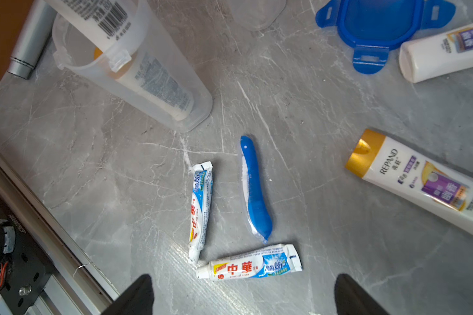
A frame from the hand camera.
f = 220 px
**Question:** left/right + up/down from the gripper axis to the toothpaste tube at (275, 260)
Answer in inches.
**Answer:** It's 1.2 inches right and 3.5 inches down.

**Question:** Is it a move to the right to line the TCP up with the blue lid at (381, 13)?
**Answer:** yes

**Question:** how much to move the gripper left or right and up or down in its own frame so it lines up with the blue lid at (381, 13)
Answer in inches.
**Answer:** Move the gripper 6.0 inches right and 4.6 inches up.

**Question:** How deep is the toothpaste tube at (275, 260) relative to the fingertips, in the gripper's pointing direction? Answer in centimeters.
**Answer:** I'd say 8.8 centimeters.

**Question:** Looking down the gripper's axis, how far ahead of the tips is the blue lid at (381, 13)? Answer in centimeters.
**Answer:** About 22.5 centimeters, forward only.

